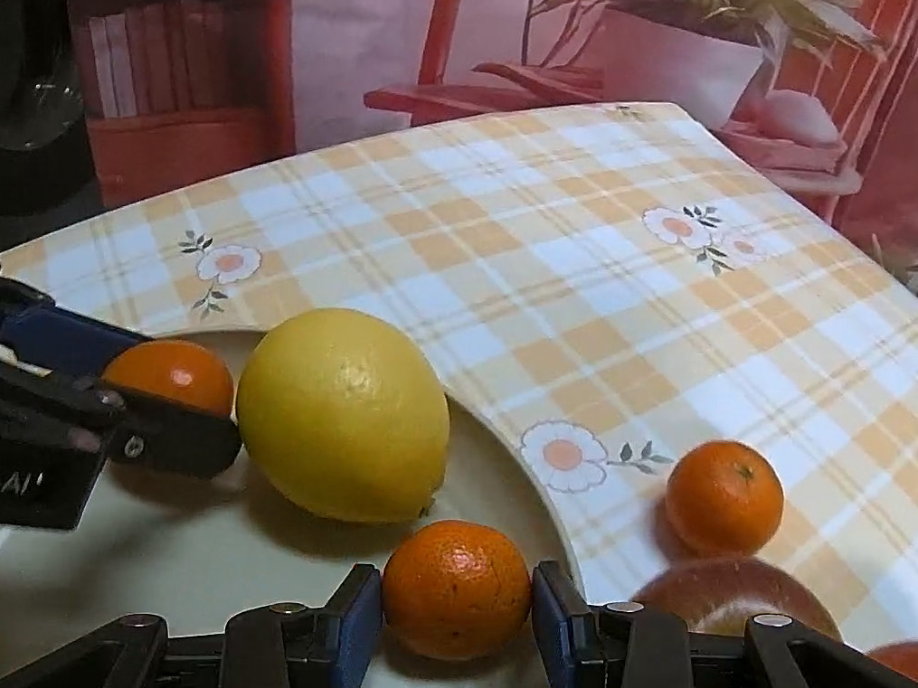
Considering only width, is the lemon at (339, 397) too wide to pass between fingers opened to 5 inches?
no

Which direction on screen, down or up, brings the mandarin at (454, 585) to the lemon?
up

